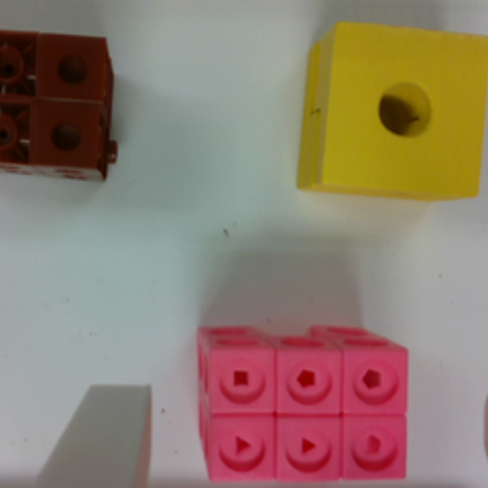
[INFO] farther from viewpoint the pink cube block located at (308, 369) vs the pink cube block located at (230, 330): pink cube block located at (230, 330)
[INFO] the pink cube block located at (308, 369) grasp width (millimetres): 19
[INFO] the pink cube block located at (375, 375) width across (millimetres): 19
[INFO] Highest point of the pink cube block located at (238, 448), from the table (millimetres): 39
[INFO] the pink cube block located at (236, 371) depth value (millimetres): 186
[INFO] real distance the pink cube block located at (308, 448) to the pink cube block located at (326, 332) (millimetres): 41
